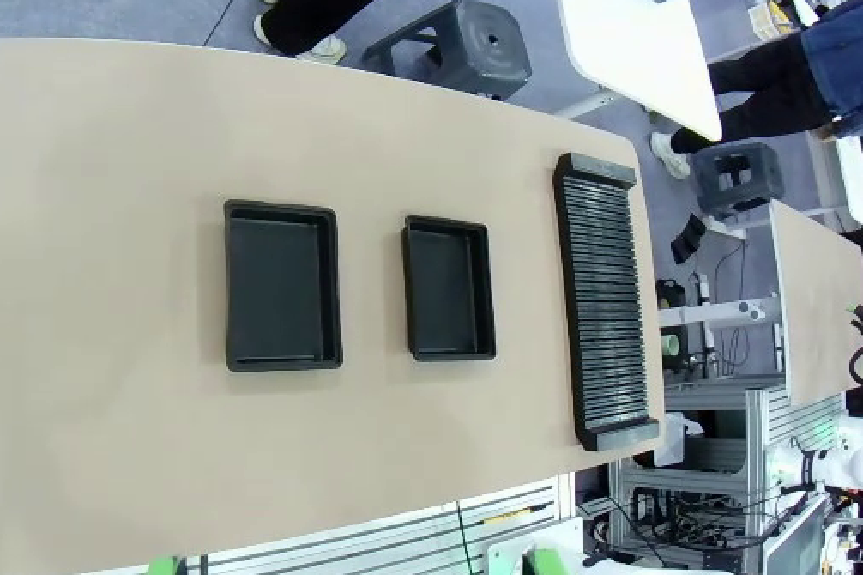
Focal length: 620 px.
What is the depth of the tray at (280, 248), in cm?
73.5
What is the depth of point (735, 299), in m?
2.970
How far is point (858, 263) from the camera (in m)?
1.930
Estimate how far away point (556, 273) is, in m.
0.944
